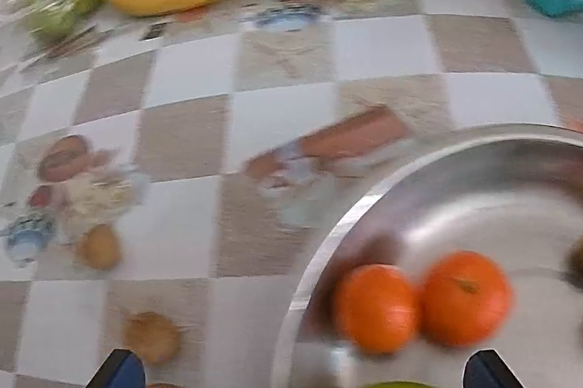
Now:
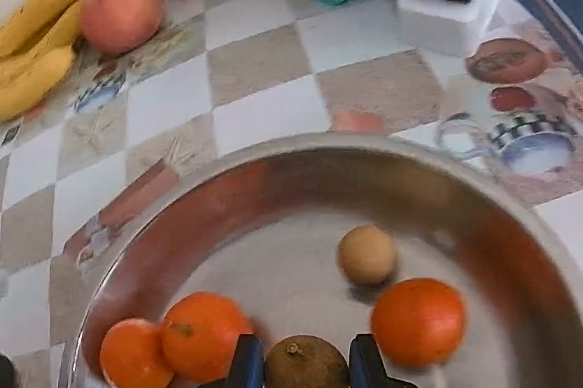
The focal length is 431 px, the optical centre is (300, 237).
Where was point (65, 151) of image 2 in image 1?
[244, 64]
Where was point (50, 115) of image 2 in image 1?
[215, 22]
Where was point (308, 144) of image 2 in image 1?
[570, 140]
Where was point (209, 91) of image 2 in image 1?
[435, 54]
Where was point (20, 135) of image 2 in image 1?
[172, 34]
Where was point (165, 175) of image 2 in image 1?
[389, 121]
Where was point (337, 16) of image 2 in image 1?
[548, 27]
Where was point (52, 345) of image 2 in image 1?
[219, 276]
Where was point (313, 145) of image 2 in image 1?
[576, 143]
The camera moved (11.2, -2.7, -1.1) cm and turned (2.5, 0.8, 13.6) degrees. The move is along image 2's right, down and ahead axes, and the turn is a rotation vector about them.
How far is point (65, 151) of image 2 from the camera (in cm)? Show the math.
In image 1: (244, 64)
Lens distortion: too large to triangulate
Estimated depth ≈ 28.9 cm
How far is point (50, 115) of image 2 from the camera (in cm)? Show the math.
In image 1: (215, 22)
Lens distortion: too large to triangulate
Estimated depth ≈ 31.8 cm
